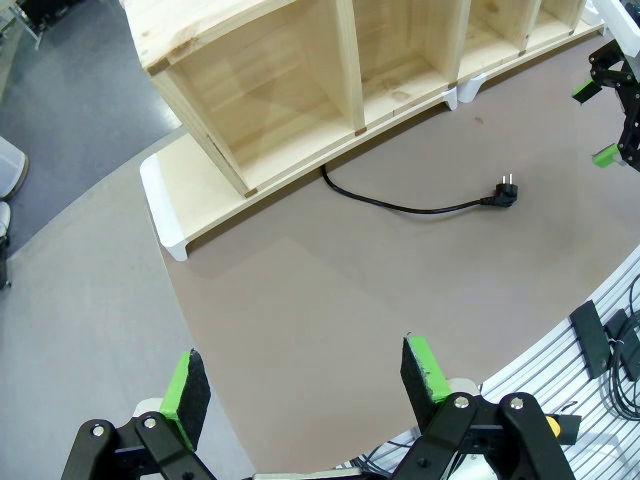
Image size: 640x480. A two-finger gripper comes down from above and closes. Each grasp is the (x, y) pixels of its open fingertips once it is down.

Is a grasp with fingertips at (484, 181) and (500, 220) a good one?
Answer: Yes

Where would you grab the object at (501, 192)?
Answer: [[465, 195], [500, 218]]

